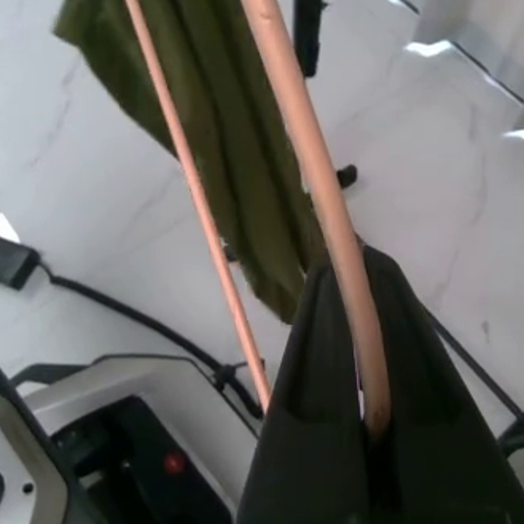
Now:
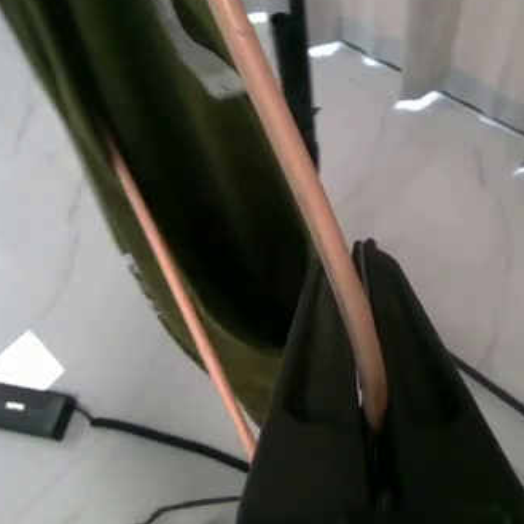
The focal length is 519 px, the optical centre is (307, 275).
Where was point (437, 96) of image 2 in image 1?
[448, 46]
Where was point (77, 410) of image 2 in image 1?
[40, 265]
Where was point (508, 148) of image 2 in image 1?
[503, 111]
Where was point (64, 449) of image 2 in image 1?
[21, 298]
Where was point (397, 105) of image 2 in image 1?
[408, 47]
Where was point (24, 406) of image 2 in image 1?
out of view
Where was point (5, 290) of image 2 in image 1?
out of view
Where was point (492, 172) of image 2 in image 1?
[483, 130]
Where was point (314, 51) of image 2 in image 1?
out of view
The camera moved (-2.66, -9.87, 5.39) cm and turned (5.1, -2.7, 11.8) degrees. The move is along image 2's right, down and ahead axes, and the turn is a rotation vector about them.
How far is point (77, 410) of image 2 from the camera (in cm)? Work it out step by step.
Match in image 1: (40, 265)
Lens distortion: small
Corrected for the turn = (40, 265) rotated by (-5.1, 2.7, -11.8) degrees = (77, 362)
Shift in y = 362 - 410 = -48 px
Pixels from centre = 362 - 275 = 87 px
Depth = (focal length * move down - pixels from centre * move ahead) / shift = (519 * (-9.87) - 87 * 5.39) / (-48) = (-5122.53 - 468.93) / (-48) = -5591.46 / (-48) = 116.5 cm
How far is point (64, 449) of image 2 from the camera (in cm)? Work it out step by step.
Match in image 1: (21, 298)
Lens distortion: small
Corrected for the turn = (21, 298) rotated by (-5.1, 2.7, -11.8) degrees = (64, 398)
Shift in y = 398 - 449 = -51 px
Pixels from centre = 398 - 275 = 123 px
Depth = (focal length * move down - pixels from centre * move ahead) / shift = (519 * (-9.87) - 123 * 5.39) / (-51) = (-5122.53 - 662.97) / (-51) = -5785.5 / (-51) = 113.4 cm
